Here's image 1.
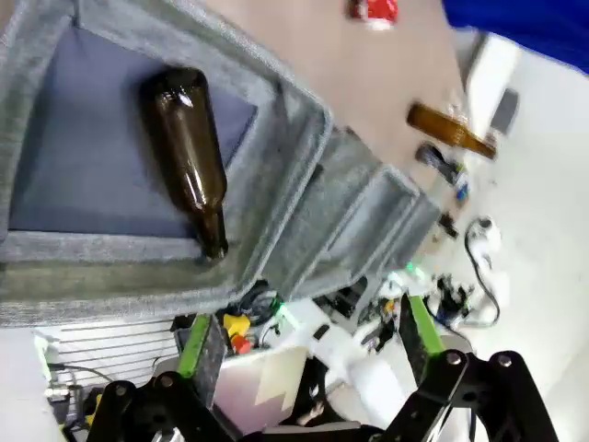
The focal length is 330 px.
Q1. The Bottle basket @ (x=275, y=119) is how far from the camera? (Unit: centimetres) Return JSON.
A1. {"value_cm": 34.0}

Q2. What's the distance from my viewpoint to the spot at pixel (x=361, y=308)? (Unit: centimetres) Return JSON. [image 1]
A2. {"value_cm": 194.3}

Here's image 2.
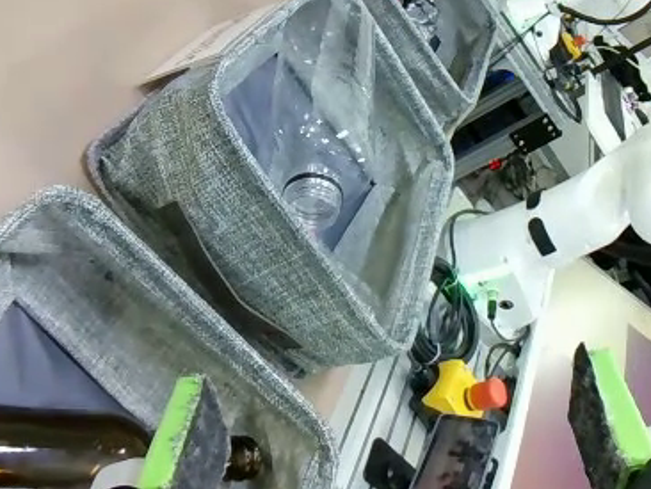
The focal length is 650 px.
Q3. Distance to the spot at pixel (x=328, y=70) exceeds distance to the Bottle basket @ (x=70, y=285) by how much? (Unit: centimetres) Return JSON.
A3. {"value_cm": 25.4}

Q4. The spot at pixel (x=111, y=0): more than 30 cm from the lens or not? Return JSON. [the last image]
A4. {"value": true}

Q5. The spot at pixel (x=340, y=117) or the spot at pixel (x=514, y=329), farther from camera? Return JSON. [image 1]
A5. {"value": "spot at pixel (x=514, y=329)"}

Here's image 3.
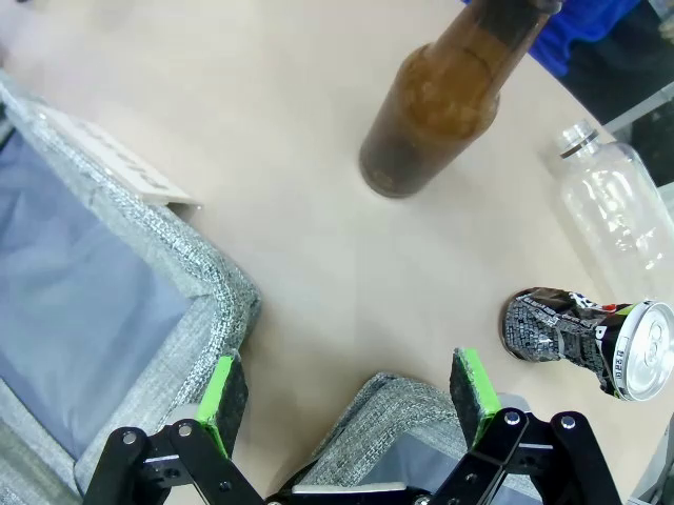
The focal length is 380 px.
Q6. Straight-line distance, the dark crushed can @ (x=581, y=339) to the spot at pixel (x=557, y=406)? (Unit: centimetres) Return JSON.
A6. {"value_cm": 12.4}

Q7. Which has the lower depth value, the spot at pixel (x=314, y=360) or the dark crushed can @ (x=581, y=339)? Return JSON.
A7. {"value": "dark crushed can @ (x=581, y=339)"}

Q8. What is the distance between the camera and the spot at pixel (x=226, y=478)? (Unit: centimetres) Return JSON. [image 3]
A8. {"value_cm": 8.1}

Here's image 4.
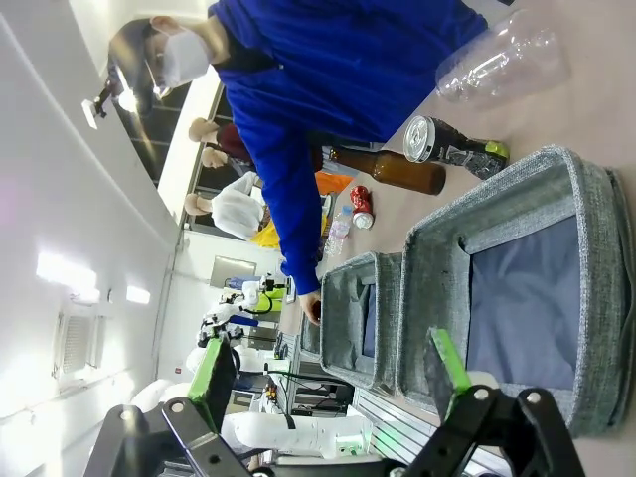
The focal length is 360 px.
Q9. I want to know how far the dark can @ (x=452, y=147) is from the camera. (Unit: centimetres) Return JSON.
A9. {"value_cm": 38.3}

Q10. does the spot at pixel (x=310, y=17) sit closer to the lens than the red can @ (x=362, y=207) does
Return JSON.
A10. {"value": true}

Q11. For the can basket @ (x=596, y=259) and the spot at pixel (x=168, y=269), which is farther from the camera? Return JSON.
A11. {"value": "spot at pixel (x=168, y=269)"}

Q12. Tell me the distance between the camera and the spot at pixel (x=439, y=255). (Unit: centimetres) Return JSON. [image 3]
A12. {"value_cm": 27.3}

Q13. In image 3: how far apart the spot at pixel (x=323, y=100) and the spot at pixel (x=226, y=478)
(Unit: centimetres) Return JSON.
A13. {"value_cm": 26.5}

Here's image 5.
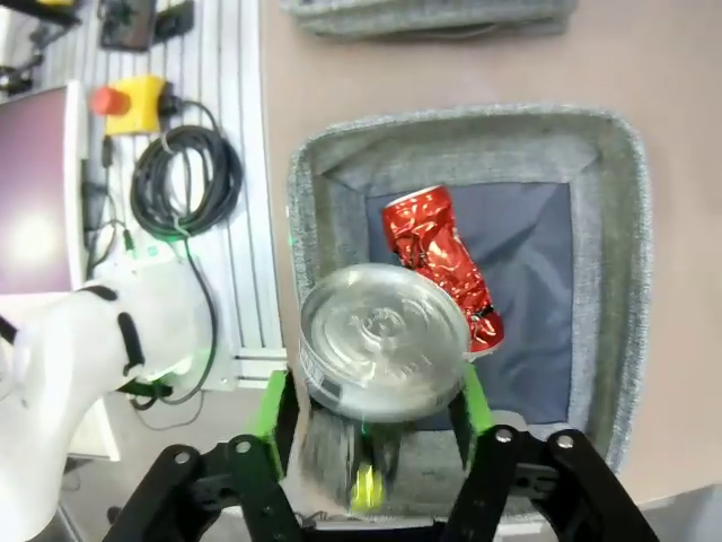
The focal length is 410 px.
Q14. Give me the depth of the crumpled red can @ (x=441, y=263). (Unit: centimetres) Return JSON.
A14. {"value_cm": 27.4}

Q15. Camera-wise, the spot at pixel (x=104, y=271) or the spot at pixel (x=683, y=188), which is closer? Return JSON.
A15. {"value": "spot at pixel (x=683, y=188)"}

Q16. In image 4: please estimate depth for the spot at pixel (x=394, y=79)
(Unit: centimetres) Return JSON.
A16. {"value_cm": 66.4}

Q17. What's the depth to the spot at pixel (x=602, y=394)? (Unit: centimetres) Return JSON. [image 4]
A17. {"value_cm": 17.9}

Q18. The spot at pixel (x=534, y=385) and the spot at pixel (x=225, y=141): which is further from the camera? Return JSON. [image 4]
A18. {"value": "spot at pixel (x=225, y=141)"}

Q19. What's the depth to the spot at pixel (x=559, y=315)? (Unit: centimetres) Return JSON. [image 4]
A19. {"value_cm": 28.2}

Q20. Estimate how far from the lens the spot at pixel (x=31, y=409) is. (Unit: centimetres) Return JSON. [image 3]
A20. {"value_cm": 20.5}

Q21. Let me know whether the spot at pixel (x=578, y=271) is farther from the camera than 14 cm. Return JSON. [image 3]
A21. {"value": true}

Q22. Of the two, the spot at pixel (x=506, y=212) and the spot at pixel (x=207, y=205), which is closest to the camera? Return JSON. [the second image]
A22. {"value": "spot at pixel (x=207, y=205)"}

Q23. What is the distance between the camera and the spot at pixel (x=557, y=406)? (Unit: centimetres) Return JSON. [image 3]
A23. {"value_cm": 27.1}

